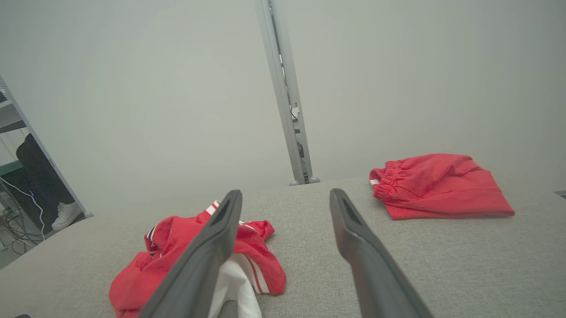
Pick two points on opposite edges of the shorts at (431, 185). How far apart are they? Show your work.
Actual size ≈ 15.4 cm
Endpoints: (373, 187), (496, 184)
Size in the image = √((496 - 373)² + (187 - 184)²) = 123 px
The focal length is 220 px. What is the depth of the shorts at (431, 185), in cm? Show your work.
Distance = focal length · actual size / size in the image = 220 · 15.4 / 123 = 27.5 cm
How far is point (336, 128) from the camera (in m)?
0.69
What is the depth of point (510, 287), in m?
0.18
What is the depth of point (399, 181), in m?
0.30
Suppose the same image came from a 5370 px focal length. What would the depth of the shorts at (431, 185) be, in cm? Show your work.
Distance = focal length · actual size / size in the image = 5370 · 15.4 / 123 = 672.3 cm
